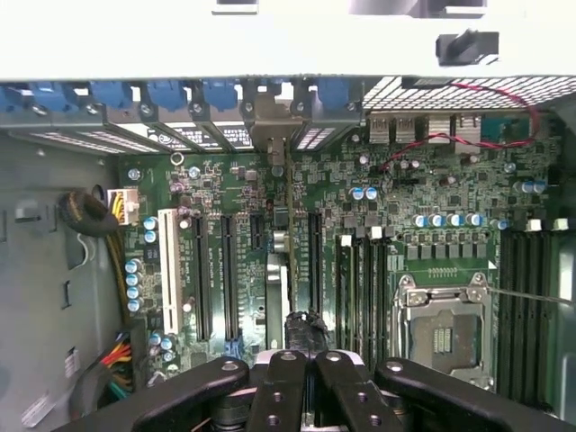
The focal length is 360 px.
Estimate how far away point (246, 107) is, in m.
0.142
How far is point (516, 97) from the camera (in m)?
0.145
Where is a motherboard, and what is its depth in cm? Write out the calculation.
Pixel: (353, 236)
Edges: (125, 243), (500, 255)
Span in the image = sqrt((500 - 125)^2 + (255 - 243)^2) = 375 px
True span ≈ 27.5 cm
Depth = focal length * true span / span in the image = 360 * 27.5 / 375 = 26.4 cm
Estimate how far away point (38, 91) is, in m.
0.124
